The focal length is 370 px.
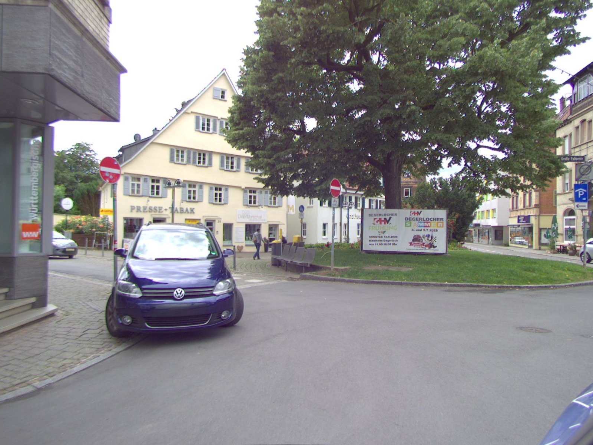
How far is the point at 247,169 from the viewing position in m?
28.6

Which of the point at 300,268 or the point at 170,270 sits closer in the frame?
the point at 170,270

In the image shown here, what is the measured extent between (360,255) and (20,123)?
11.6 metres

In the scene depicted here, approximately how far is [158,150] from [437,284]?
70.1 feet

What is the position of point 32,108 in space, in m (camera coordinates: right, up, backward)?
(-4.30, 1.78, -5.88)

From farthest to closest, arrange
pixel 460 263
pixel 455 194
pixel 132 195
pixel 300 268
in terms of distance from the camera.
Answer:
1. pixel 455 194
2. pixel 132 195
3. pixel 300 268
4. pixel 460 263

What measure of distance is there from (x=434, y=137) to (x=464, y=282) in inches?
164

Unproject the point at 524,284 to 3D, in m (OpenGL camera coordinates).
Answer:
(5.87, -1.55, -9.62)

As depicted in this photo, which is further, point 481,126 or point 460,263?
point 460,263

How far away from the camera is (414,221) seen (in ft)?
51.2

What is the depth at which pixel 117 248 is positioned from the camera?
5.90 m

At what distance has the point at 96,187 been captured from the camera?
3468 cm

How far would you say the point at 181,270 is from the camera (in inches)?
199

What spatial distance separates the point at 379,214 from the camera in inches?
626

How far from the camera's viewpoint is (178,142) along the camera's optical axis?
84.4 ft

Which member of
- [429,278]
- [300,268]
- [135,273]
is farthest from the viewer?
[300,268]

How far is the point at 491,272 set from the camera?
417 inches

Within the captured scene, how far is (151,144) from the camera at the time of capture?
2500 centimetres

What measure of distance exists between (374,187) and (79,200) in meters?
34.3

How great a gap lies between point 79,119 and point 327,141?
9.10m

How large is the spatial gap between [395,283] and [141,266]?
7.12m

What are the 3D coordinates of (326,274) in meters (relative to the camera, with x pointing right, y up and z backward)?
(0.92, -1.54, -11.39)

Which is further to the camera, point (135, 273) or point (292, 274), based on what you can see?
point (292, 274)
